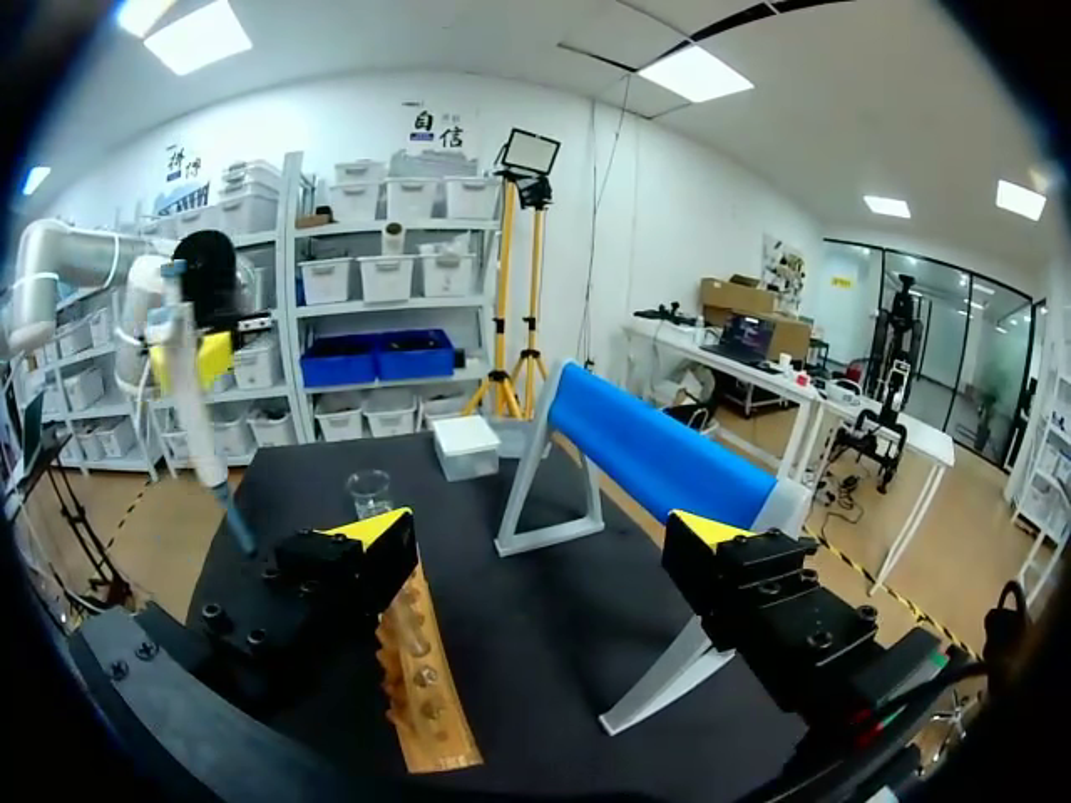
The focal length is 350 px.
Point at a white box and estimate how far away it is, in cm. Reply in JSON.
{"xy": [466, 442], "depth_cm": 61.5}
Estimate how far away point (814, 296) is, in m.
4.060
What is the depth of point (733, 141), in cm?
231.9
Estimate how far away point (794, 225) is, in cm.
343.3
